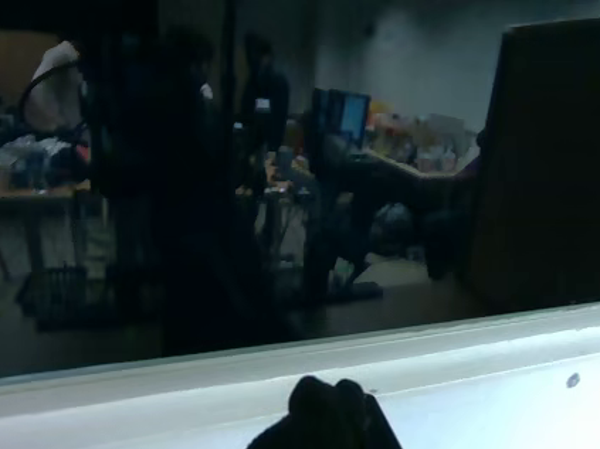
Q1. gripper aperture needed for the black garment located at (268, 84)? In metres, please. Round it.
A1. 0.03 m

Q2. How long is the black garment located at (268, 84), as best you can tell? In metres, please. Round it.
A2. 0.05 m

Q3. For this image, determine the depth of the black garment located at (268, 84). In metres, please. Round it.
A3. 0.33 m

